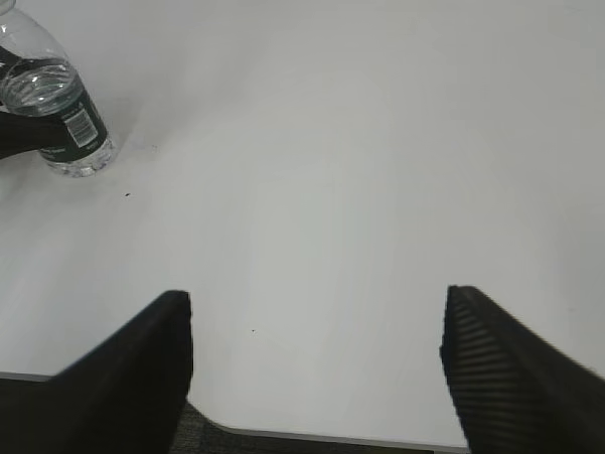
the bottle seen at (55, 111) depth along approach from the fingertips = 305 millimetres
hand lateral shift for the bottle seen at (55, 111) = left: 205 millimetres
